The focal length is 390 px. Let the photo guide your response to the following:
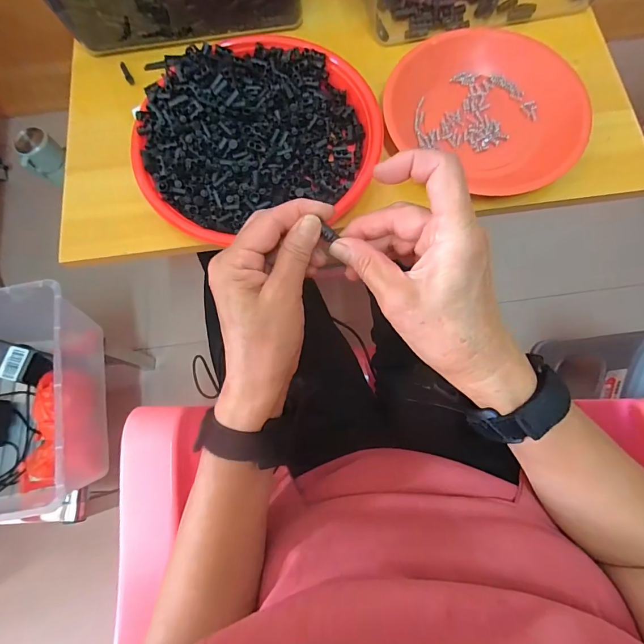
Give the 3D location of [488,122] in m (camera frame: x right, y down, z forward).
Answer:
(0.172, -0.206, 0.400)

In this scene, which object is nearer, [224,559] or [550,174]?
[224,559]

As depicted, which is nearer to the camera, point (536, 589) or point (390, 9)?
point (536, 589)

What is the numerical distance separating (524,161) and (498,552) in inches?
13.46

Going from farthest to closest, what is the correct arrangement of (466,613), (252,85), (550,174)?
(252,85), (550,174), (466,613)

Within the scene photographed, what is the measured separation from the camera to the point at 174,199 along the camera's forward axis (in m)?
0.365

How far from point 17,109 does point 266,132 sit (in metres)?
1.159

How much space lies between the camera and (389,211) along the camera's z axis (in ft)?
0.791

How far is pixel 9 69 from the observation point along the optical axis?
1.024 meters

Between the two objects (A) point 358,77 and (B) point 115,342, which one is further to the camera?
(B) point 115,342

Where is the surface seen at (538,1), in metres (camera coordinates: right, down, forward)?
(0.246, -0.365, 0.441)

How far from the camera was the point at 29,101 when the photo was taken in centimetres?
110.6

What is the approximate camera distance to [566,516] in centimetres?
26.5

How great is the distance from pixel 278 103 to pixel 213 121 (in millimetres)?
70

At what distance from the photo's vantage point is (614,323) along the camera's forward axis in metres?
0.935

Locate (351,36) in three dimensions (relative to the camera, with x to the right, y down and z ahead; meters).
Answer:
(0.034, -0.327, 0.444)

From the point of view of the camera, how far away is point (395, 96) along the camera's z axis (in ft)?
1.278

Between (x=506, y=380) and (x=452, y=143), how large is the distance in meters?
0.277

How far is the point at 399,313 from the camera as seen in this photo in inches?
8.79

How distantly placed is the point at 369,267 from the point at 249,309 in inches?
3.04

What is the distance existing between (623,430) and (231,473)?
0.342m

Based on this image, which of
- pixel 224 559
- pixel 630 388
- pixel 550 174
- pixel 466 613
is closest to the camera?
pixel 466 613

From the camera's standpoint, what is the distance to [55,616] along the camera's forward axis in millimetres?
1010
